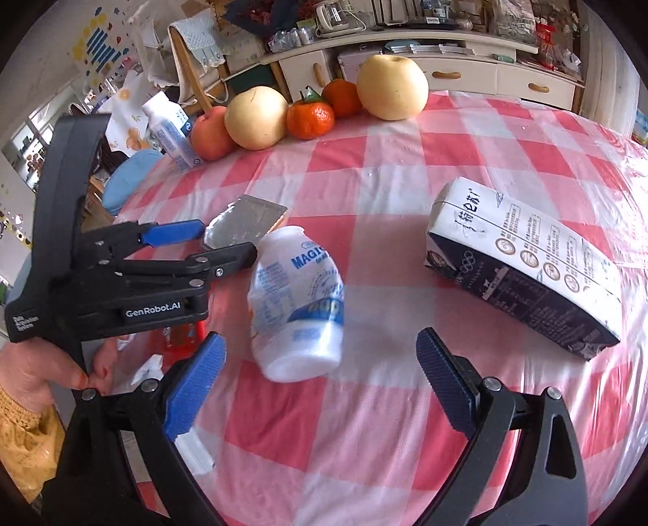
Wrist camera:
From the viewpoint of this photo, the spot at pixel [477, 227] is 10.2 centimetres away.
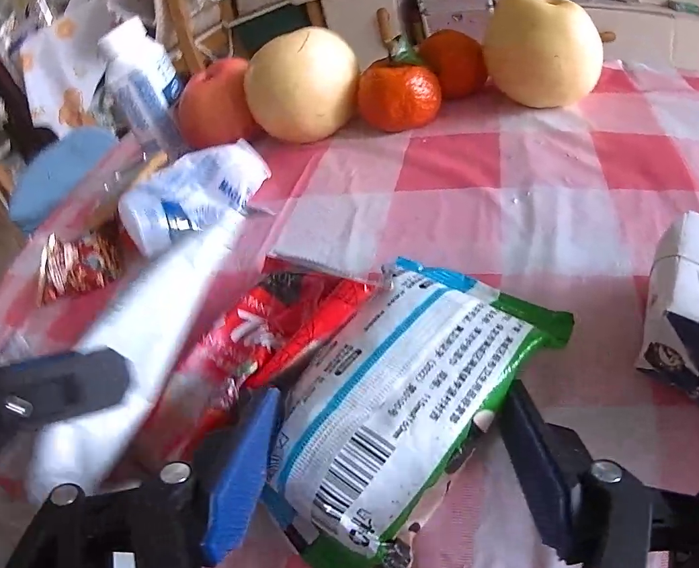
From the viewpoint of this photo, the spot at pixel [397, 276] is 13.4 centimetres away.
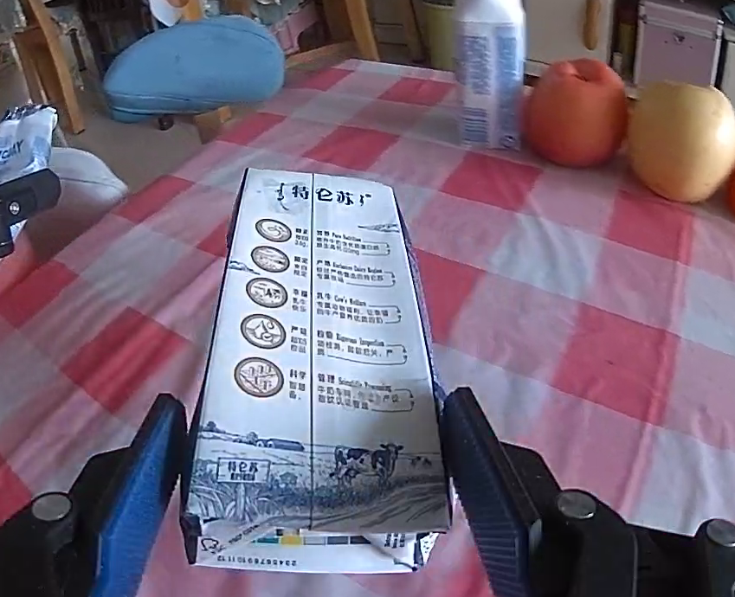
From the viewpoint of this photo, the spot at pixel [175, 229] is 33.1 centimetres away.
